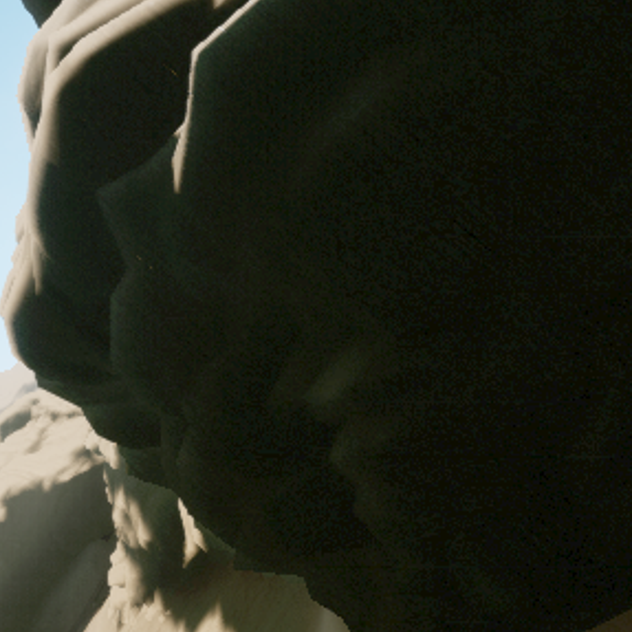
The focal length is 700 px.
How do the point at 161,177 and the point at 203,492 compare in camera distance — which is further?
the point at 203,492

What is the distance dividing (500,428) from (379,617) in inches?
99.3

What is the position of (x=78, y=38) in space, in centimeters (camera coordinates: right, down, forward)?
(-199, -231, 541)

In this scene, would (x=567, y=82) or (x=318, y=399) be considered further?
(x=318, y=399)

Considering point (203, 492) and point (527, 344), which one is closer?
point (527, 344)

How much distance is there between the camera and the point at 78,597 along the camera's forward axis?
46232mm

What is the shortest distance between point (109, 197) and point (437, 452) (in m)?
2.76

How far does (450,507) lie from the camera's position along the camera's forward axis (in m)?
4.92

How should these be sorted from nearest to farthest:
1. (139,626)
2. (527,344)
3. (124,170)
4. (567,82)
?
(567,82) → (527,344) → (124,170) → (139,626)

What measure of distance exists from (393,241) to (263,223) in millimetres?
758

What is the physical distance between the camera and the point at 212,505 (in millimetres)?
5967

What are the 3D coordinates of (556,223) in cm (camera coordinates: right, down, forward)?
(128, -53, 394)

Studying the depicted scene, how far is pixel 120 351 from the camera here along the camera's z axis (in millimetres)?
5593

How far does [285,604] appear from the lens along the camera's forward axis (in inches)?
976

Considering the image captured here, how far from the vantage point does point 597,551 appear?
5.22 metres

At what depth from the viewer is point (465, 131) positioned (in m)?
3.79

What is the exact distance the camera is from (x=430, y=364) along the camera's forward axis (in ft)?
13.8

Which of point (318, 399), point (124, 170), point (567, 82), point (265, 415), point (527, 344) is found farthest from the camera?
point (124, 170)

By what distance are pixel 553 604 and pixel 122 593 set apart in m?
36.3

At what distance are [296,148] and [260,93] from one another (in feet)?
1.51

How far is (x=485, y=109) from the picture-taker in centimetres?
378

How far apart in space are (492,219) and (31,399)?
5545cm

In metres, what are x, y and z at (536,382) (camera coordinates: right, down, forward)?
(1.19, 0.32, 4.15)
